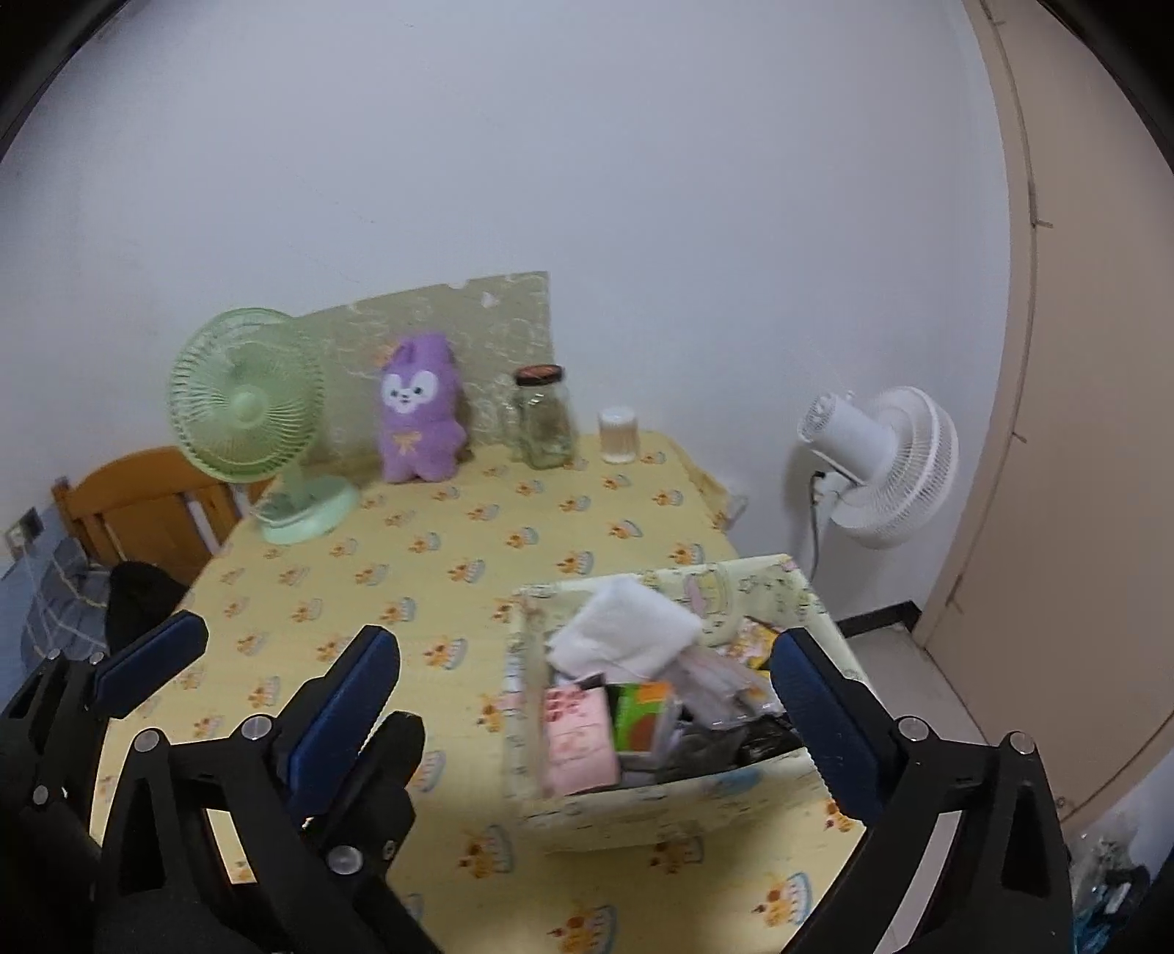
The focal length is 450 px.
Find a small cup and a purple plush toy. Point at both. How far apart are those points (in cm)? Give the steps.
Small cup: pixel (618, 434), depth ~ 64.7 cm
Purple plush toy: pixel (420, 404), depth ~ 61.9 cm
Gap across the image ~ 29.1 cm
Depth gap = 64.7 - 61.9 = 2.8 cm
Straight-line distance = sqrt(gap across the image**2 + depth gap**2) = sqrt(29.1**2 + 2.8**2) = 29.2 cm
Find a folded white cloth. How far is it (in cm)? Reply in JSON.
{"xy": [624, 632], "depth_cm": 27.9}
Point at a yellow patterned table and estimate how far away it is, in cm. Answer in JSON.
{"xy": [441, 558], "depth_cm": 49.4}
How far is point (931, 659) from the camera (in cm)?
103.9
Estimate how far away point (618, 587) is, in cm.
27.7
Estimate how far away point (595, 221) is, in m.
0.593
